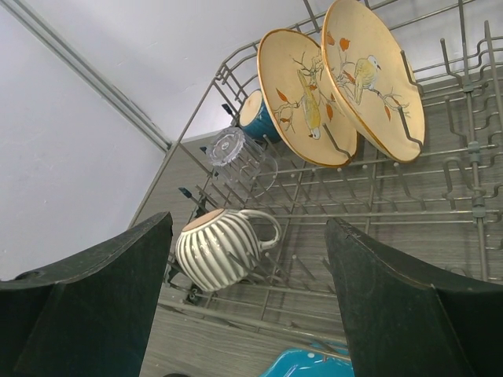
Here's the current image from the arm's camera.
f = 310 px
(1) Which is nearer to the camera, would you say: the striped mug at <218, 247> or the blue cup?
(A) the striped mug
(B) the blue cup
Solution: A
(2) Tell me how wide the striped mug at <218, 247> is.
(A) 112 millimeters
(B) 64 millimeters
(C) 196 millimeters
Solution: A
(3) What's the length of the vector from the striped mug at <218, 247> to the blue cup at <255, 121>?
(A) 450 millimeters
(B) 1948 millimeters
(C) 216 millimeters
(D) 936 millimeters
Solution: C
